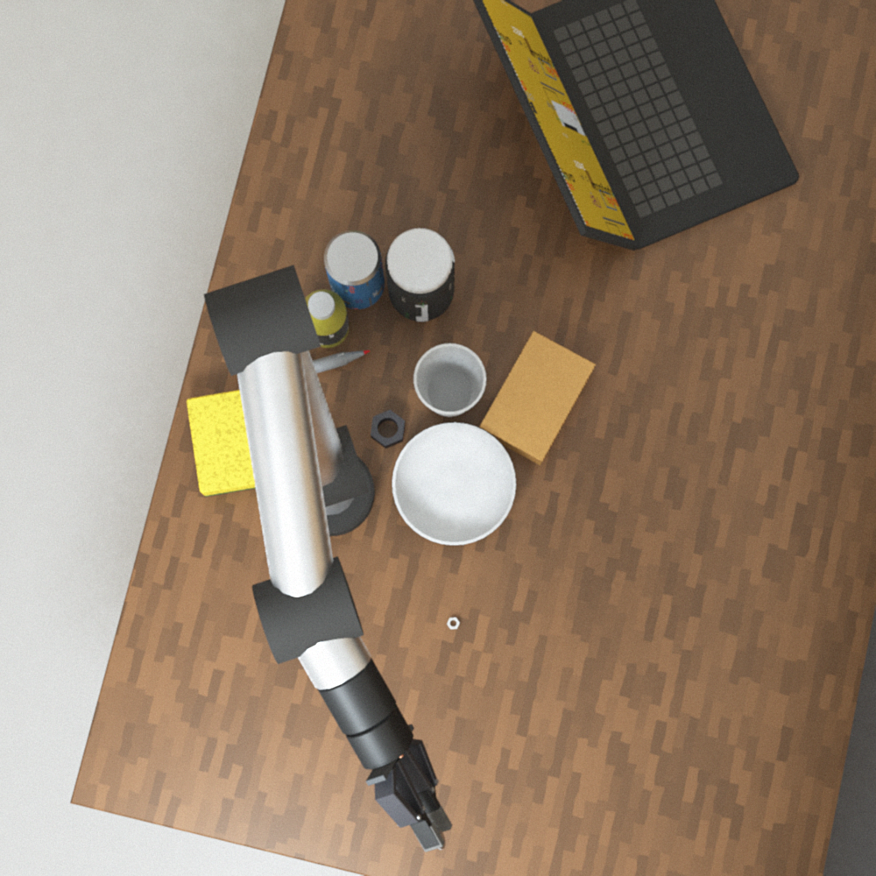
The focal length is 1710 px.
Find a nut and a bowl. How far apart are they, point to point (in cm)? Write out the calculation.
Nut: at (385, 418), depth ≈ 203.9 cm
Bowl: at (454, 483), depth ≈ 204.0 cm
Difference across the image ≈ 11.4 cm
Depth difference = 204.0 − 203.9 = 0.1 cm
Straight-line distance = √(difference across the image² + depth difference²) = √(11.4² + 0.1²) = 11.4 cm
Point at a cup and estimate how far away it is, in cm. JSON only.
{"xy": [449, 379], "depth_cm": 206.2}
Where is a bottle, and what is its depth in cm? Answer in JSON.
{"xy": [328, 317], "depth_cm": 197.9}
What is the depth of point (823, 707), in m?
1.999
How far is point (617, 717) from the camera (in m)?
1.998
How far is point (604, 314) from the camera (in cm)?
207.8
